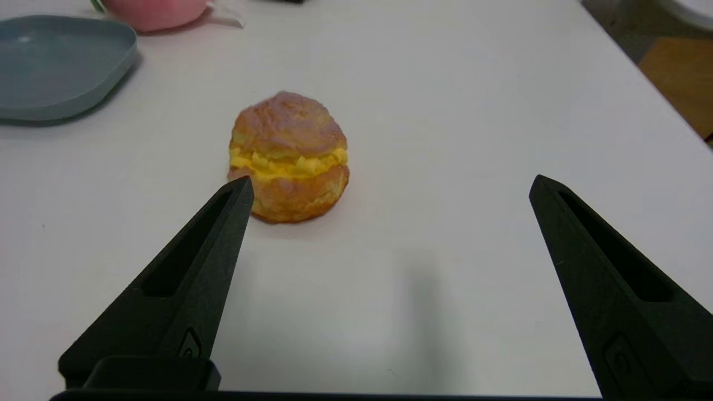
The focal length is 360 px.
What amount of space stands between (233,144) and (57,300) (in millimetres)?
120

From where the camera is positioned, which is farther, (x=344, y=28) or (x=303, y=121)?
(x=344, y=28)

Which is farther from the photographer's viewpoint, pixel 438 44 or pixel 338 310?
pixel 438 44

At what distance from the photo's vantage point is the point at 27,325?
17.5 cm

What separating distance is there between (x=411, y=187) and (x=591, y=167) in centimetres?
14.9

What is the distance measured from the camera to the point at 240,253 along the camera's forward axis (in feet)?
0.687

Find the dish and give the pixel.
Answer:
(55,67)

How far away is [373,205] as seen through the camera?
0.788ft

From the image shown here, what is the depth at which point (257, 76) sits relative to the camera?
325 mm

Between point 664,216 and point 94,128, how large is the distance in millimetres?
418

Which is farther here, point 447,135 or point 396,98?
point 396,98

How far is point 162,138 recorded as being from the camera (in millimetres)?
265

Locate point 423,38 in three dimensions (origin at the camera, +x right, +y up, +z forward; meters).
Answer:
(0.070, 0.181, 0.396)

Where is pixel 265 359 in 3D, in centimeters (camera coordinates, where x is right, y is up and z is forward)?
(-4.5, -7.6, 17.4)

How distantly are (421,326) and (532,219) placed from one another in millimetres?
113

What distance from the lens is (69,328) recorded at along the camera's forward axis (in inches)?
6.89

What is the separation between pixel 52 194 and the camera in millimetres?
225

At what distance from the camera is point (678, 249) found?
0.236 metres
